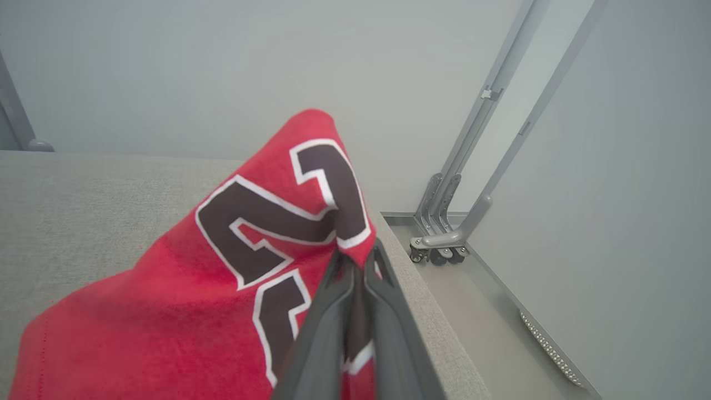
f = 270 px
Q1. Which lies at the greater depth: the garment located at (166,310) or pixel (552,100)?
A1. Pixel (552,100).

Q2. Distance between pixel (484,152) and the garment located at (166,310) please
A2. 90 cm.

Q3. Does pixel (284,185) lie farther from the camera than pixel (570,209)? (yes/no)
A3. No.

